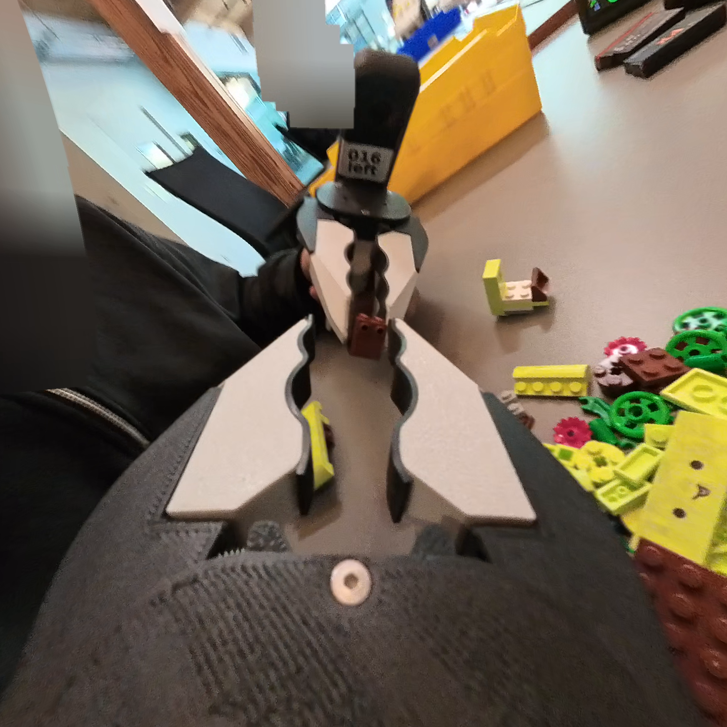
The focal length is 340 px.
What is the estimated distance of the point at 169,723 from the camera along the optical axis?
1.53 inches

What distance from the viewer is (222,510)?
0.06 metres

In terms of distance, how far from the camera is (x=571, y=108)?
13.36 inches

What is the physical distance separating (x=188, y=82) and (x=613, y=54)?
1.83 m

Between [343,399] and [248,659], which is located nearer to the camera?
[248,659]

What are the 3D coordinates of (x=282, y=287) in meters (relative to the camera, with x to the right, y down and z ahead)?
(-0.086, -0.081, 0.345)

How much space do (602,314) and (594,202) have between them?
0.353ft

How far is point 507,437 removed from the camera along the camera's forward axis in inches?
3.18

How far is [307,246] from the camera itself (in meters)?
0.21

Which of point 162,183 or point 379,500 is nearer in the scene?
point 379,500

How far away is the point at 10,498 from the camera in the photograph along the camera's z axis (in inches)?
6.46

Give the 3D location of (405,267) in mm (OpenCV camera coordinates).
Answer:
(26, -62, 212)

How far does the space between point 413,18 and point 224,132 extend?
1223 millimetres

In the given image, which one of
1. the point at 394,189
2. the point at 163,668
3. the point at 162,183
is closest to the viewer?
the point at 163,668

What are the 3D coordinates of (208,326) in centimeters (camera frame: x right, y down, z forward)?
(-14.1, -3.5, 29.7)

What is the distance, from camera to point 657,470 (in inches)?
4.68

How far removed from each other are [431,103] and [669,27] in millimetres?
216

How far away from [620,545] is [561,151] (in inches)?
13.83

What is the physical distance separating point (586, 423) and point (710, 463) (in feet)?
0.14

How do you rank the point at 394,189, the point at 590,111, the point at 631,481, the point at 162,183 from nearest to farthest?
the point at 631,481, the point at 590,111, the point at 394,189, the point at 162,183

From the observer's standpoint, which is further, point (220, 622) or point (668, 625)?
point (668, 625)

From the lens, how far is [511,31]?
1.059 feet

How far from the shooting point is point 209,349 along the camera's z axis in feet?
0.94
